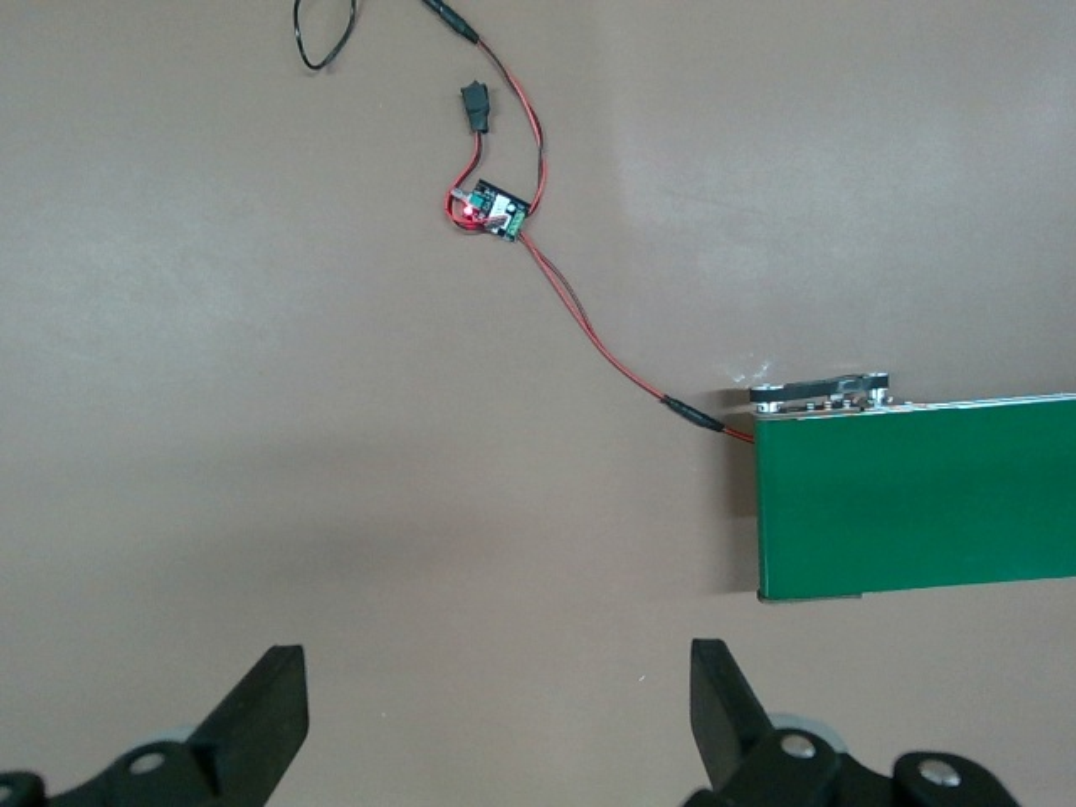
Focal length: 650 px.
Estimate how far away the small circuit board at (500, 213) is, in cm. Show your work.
Real size ≈ 4.9 cm
Edges: (469, 198), (522, 224)
Size in the image = √((522 − 469)² + (224 − 198)²) = 59 px
Depth = focal length × real size / size in the image = 650 × 4.9 / 59 = 54.0 cm
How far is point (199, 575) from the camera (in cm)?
60.6
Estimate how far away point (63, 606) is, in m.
0.612
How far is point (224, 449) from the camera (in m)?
0.589
